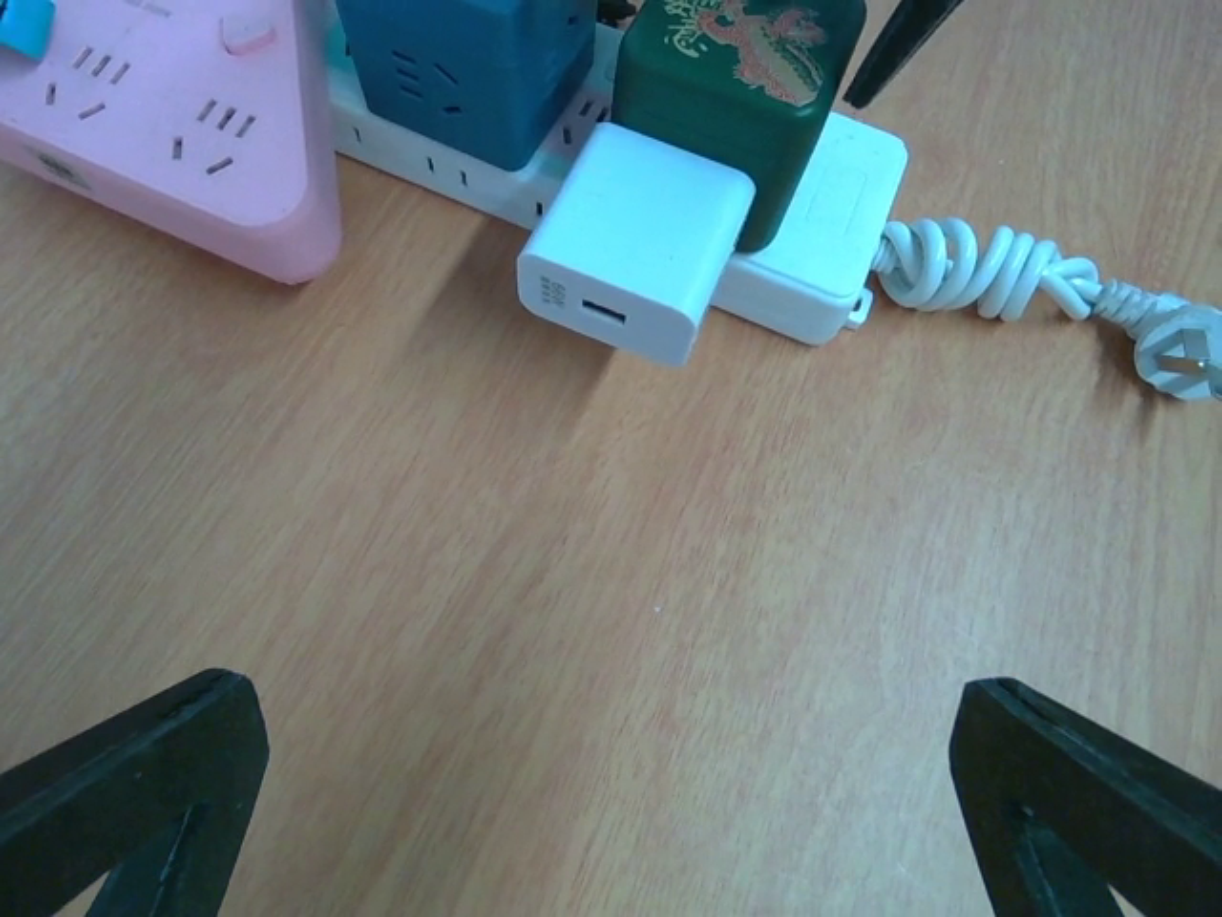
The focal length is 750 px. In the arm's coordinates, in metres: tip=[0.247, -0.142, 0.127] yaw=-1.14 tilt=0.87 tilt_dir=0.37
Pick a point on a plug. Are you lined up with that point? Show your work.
Plug: at (1177, 339)
Where the gripper would land if it went straight down: (578, 752)
Gap right in the image ≈ 0.199 m
Gap up in the image ≈ 0.133 m
Image right, in the arm's axes = (cos(yaw), sin(yaw)) = (cos(-1.14), sin(-1.14)) = (0.418, -0.909)
Image up, in the arm's axes = (-sin(yaw), cos(yaw)) = (0.909, 0.418)
Move = gap right × image right + gap up × image up = 0.199 × (0.418, -0.909) + 0.133 × (0.909, 0.418) = (0.204, -0.125) m
Target = tip + move = (0.247, -0.142) + (0.204, -0.125) = (0.451, -0.267) m
Length of the move = √(0.204² + (-0.125)²) = 0.239 m
Lined up (within 0.02 m)? 0.239 ≥ 0.02, so no
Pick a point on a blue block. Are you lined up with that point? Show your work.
Blue block: at (478, 75)
Where the gripper would land if it went straight down: (578, 752)
Gap right in the image ≈ -0.037 m
Gap up in the image ≈ 0.174 m
Image right, in the arm's axes = (cos(yaw), sin(yaw)) = (cos(-1.14), sin(-1.14)) = (0.418, -0.909)
Image up, in the arm's axes = (-sin(yaw), cos(yaw)) = (0.909, 0.418)
Move = gap right × image right + gap up × image up = -0.037 × (0.418, -0.909) + 0.174 × (0.909, 0.418) = (0.143, 0.106) m
Target = tip + move = (0.247, -0.142) + (0.143, 0.106) = (0.390, -0.036) m
Length of the move = √(0.143² + 0.106²) = 0.178 m
Lined up (within 0.02 m)? 0.178 ≥ 0.02, so no
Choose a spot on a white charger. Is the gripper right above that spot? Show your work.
White charger: at (621, 266)
Where the gripper would land if it went straight down: (578, 752)
Gap right in the image ≈ 0.005 m
Gap up in the image ≈ 0.112 m
Image right, in the arm's axes = (cos(yaw), sin(yaw)) = (cos(-1.14), sin(-1.14)) = (0.418, -0.909)
Image up, in the arm's axes = (-sin(yaw), cos(yaw)) = (0.909, 0.418)
Move = gap right × image right + gap up × image up = 0.005 × (0.418, -0.909) + 0.112 × (0.909, 0.418) = (0.104, 0.042) m
Target = tip + move = (0.247, -0.142) + (0.104, 0.042) = (0.351, -0.100) m
Length of the move = √(0.104² + 0.042²) = 0.112 m
Lined up (within 0.02 m)? 0.112 ≥ 0.02, so no
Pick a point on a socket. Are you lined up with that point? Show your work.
Socket: at (180, 113)
Where the gripper would land if it went straight down: (578, 752)
Gap right in the image ≈ -0.120 m
Gap up in the image ≈ 0.163 m
Image right, in the arm's axes = (cos(yaw), sin(yaw)) = (cos(-1.14), sin(-1.14)) = (0.418, -0.909)
Image up, in the arm's axes = (-sin(yaw), cos(yaw)) = (0.909, 0.418)
Move = gap right × image right + gap up × image up = -0.120 × (0.418, -0.909) + 0.163 × (0.909, 0.418) = (0.098, 0.177) m
Target = tip + move = (0.247, -0.142) + (0.098, 0.177) = (0.345, 0.035) m
Length of the move = √(0.098² + 0.177²) = 0.202 m
Lined up (within 0.02 m)? 0.202 ≥ 0.02, so no
